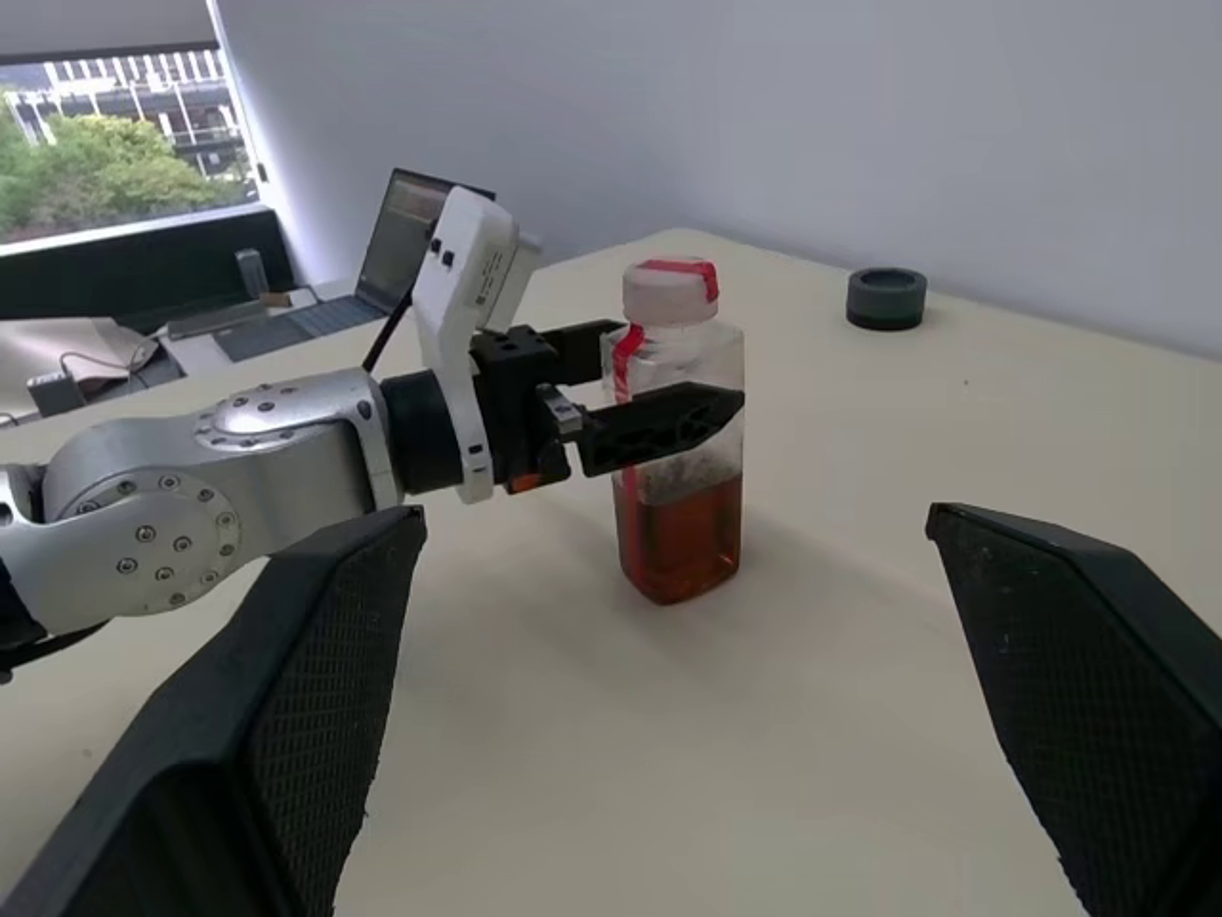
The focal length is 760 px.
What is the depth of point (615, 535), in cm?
41.2
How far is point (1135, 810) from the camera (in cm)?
6.4
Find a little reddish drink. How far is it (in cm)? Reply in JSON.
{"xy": [680, 501], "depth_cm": 33.6}
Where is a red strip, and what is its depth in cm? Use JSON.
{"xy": [707, 268], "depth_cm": 29.8}
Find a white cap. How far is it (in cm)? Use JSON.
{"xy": [669, 291], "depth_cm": 29.5}
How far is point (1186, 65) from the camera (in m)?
0.496
